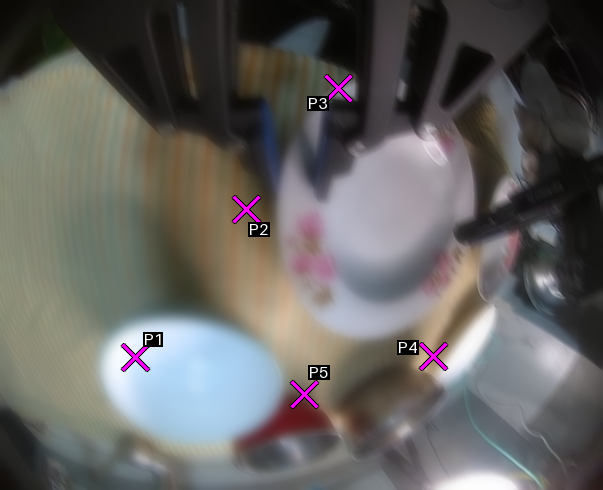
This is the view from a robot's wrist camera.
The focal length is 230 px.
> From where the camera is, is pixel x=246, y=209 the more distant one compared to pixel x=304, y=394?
No.
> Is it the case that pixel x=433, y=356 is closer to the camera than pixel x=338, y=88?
No.
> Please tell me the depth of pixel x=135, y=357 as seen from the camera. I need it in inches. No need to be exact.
It's 4 inches away.
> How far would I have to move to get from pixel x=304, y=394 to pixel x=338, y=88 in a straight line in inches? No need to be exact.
Roughly 10 inches.
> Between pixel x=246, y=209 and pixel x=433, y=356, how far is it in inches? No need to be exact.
About 14 inches, straight-line.
